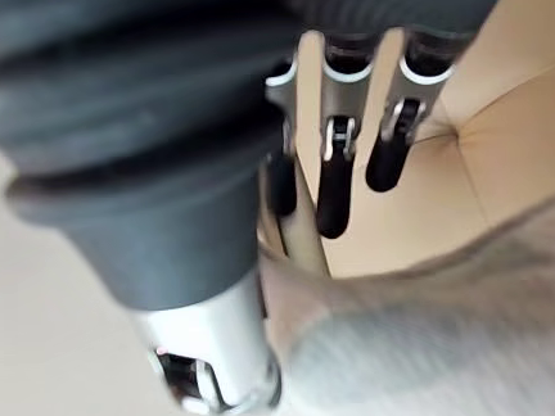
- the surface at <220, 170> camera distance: 5 cm
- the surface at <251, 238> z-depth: 7 cm
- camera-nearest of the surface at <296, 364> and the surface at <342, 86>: the surface at <296, 364>
